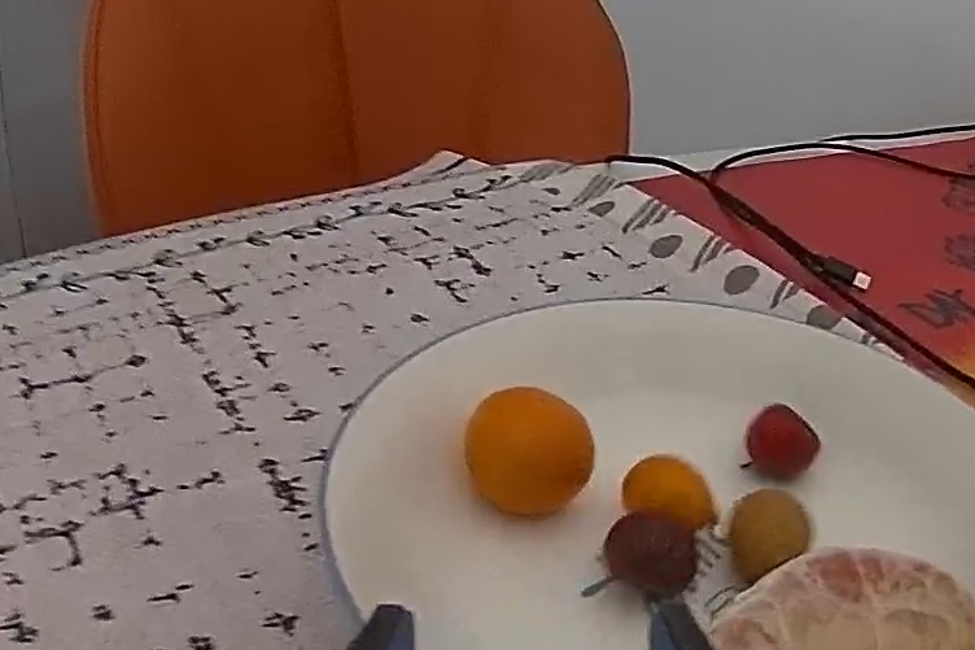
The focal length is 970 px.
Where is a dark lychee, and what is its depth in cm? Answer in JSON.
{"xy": [648, 552], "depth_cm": 25.1}
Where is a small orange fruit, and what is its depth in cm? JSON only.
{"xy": [668, 489], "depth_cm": 27.1}
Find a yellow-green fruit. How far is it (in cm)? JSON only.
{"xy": [768, 532], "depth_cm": 25.6}
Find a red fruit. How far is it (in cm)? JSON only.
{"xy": [783, 439], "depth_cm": 29.3}
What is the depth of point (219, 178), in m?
0.65
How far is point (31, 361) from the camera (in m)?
0.33
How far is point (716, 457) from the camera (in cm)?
31.0
